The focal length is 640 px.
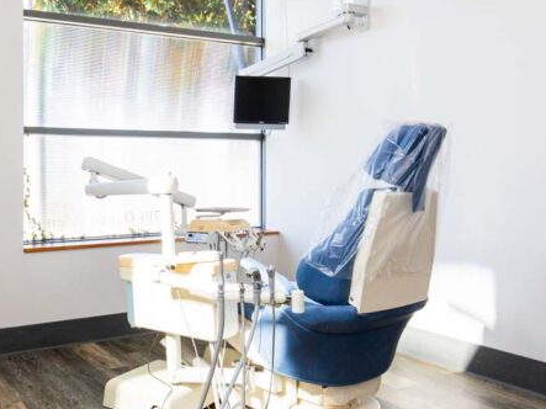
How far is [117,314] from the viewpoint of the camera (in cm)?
378

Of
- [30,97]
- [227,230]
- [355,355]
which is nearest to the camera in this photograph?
[227,230]

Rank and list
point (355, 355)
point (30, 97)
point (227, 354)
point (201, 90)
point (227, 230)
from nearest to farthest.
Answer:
point (227, 230) < point (355, 355) < point (227, 354) < point (30, 97) < point (201, 90)

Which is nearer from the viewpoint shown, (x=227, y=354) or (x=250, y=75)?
(x=227, y=354)

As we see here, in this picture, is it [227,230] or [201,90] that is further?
[201,90]

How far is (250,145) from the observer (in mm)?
4583

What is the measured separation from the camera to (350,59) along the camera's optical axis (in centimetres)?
395

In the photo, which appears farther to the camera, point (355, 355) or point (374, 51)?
point (374, 51)

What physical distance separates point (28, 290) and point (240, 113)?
1739 mm

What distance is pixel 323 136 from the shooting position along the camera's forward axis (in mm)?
4153

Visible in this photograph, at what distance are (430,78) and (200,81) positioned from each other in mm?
1533

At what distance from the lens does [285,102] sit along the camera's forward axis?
424 cm

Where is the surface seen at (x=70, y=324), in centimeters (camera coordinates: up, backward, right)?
(-71, -359, -119)

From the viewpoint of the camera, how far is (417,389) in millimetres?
3066

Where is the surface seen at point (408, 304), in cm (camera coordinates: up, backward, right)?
(-37, -243, 48)

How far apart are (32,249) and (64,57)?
1.16m

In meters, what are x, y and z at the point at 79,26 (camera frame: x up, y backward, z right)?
(1.07, -3.73, -1.17)

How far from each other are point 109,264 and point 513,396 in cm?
223

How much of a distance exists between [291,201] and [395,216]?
2140 mm

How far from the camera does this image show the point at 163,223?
87.0 inches

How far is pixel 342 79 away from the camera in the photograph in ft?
13.2

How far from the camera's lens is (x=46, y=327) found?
350cm

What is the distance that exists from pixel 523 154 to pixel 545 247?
431 millimetres
